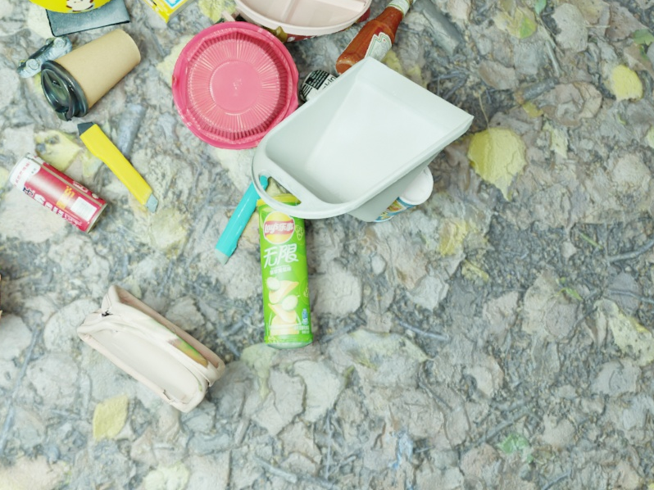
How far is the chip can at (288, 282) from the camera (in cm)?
109.7
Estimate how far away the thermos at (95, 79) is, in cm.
108.7
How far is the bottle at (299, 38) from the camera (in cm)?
121.1
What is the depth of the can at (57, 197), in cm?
105.0
